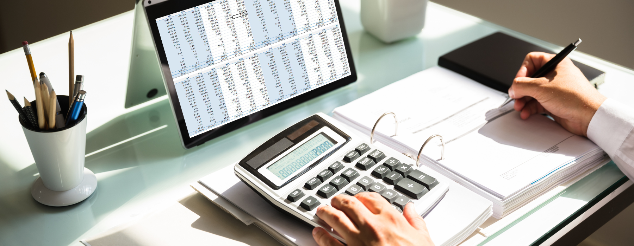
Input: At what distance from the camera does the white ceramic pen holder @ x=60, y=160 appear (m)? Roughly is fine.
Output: Looks like 0.62 meters.
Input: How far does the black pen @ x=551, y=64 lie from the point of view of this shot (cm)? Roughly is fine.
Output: Depth: 78 centimeters.
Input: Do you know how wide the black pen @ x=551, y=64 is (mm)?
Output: Around 13 millimeters, I'd say.
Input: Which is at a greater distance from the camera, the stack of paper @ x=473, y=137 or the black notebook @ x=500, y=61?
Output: The black notebook is deeper.
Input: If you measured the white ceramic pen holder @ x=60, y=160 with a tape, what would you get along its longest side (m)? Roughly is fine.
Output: Maybe 0.11 meters.
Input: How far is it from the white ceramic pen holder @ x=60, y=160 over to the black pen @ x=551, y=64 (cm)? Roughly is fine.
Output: Around 60 centimeters.
